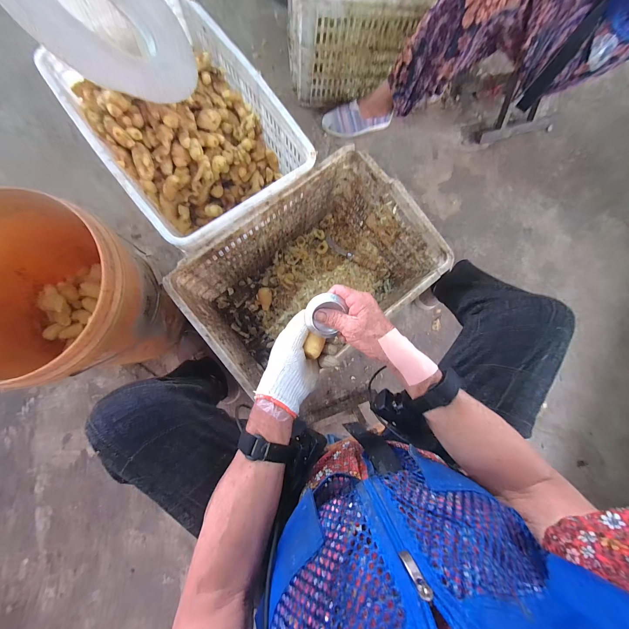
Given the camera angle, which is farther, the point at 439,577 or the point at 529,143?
the point at 529,143

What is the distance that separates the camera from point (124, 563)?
67.9 centimetres

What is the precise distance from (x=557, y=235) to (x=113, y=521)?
1.660 meters

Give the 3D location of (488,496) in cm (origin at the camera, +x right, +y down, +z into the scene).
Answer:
(17.0, 17.9, 25.9)

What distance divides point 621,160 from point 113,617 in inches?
87.48

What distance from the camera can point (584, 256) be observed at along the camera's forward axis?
37.30 inches

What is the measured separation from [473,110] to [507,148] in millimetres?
186

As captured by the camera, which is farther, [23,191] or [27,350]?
[27,350]

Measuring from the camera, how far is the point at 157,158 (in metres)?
0.605

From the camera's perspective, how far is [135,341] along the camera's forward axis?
52.1 centimetres

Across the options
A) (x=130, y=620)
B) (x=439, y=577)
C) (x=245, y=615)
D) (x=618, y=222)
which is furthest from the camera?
(x=618, y=222)

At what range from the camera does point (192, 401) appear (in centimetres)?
36.3

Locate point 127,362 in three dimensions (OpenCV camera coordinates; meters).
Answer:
(-0.534, 0.138, 0.756)

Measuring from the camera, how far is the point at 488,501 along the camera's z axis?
0.828ft

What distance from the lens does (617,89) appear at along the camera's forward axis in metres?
1.040

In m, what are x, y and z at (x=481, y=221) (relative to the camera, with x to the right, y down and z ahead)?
(0.580, -0.323, 0.916)

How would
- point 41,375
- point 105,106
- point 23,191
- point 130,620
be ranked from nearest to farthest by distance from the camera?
point 41,375 → point 23,191 → point 105,106 → point 130,620

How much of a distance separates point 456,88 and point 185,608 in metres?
1.450

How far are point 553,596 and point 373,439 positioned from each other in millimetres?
221

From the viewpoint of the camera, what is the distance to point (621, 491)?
31.44 inches

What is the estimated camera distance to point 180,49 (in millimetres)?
583

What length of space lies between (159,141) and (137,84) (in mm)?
96

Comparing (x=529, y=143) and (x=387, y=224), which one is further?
(x=529, y=143)
